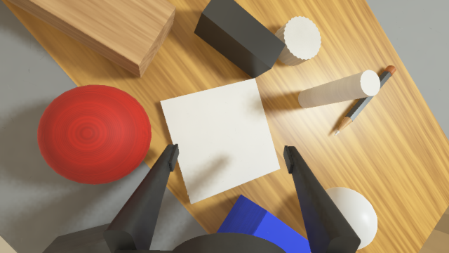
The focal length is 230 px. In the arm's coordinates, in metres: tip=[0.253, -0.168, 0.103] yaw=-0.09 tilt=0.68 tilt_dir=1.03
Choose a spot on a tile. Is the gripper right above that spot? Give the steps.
Tile: at (220, 138)
Spot straight below the gripper: (220, 147)
Error right in the image ≈ 0.000 m
Error up in the image ≈ 0.009 m
Image right, in the arm's axes = (cos(yaw), sin(yaw)) = (cos(-0.09), sin(-0.09)) = (0.996, -0.090)
Image up, in the arm's axes = (-sin(yaw), cos(yaw)) = (0.090, 0.996)
Move = error right × image right + error up × image up = 0.000 × (0.996, -0.090) + 0.009 × (0.090, 0.996) = (0.001, 0.009) m
Goal = tip + move = (0.253, -0.168) + (0.001, 0.009) = (0.254, -0.159) m
Distance to move = √(0.001² + 0.009²) = 0.009 m
Lined up (within 0.02 m)? 0.009 < 0.02, so yes
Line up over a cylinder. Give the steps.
Cylinder: at (341, 90)
Spot straight below the gripper: (220, 147)
Error right in the image ≈ 0.089 m
Error up in the image ≈ 0.050 m
Image right, in the arm's axes = (cos(yaw), sin(yaw)) = (cos(-0.09), sin(-0.09)) = (0.996, -0.090)
Image up, in the arm's axes = (-sin(yaw), cos(yaw)) = (0.090, 0.996)
Move = error right × image right + error up × image up = 0.089 × (0.996, -0.090) + 0.050 × (0.090, 0.996) = (0.093, 0.042) m
Goal = tip + move = (0.253, -0.168) + (0.093, 0.042) = (0.346, -0.126) m
Distance to move = √(0.093² + 0.042²) = 0.102 m
Already lined up (within 0.02 m)? 0.102 ≥ 0.02, so no
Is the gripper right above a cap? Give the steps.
Cap: at (299, 41)
Spot straight below the gripper: (220, 147)
Error right in the image ≈ 0.075 m
Error up in the image ≈ 0.105 m
Image right, in the arm's axes = (cos(yaw), sin(yaw)) = (cos(-0.09), sin(-0.09)) = (0.996, -0.090)
Image up, in the arm's axes = (-sin(yaw), cos(yaw)) = (0.090, 0.996)
Move = error right × image right + error up × image up = 0.075 × (0.996, -0.090) + 0.105 × (0.090, 0.996) = (0.084, 0.098) m
Goal = tip + move = (0.253, -0.168) + (0.084, 0.098) = (0.337, -0.070) m
Distance to move = √(0.084² + 0.098²) = 0.129 m
Lined up (within 0.02 m)? 0.129 ≥ 0.02, so no
